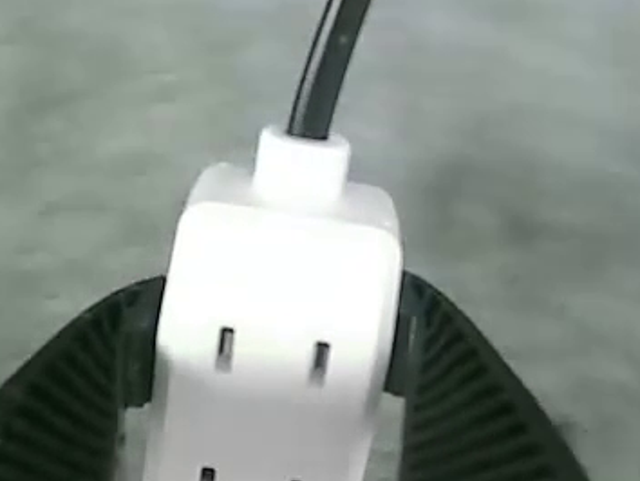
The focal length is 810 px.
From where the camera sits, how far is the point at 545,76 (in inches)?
8.21

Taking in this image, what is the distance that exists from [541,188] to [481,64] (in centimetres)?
4.1

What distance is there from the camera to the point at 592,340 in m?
0.25

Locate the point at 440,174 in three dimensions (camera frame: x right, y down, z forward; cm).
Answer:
(3.3, -1.8, 22.1)

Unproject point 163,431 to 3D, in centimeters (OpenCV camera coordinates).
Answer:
(-2.3, 2.8, 12.1)

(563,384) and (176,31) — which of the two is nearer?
(176,31)

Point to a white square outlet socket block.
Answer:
(268,400)

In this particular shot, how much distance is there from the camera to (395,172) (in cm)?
22.1

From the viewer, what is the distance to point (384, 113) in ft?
0.69

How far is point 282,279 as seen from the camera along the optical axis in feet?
0.37

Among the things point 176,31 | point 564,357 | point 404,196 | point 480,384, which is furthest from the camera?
point 564,357

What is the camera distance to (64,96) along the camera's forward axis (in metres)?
0.21

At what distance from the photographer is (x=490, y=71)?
207 millimetres

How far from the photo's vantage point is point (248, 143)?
0.706 feet

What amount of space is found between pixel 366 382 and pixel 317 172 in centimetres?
3.0

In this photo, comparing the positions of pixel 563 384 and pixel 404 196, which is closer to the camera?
pixel 404 196

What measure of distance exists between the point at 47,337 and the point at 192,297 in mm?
147

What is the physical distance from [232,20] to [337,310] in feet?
0.36
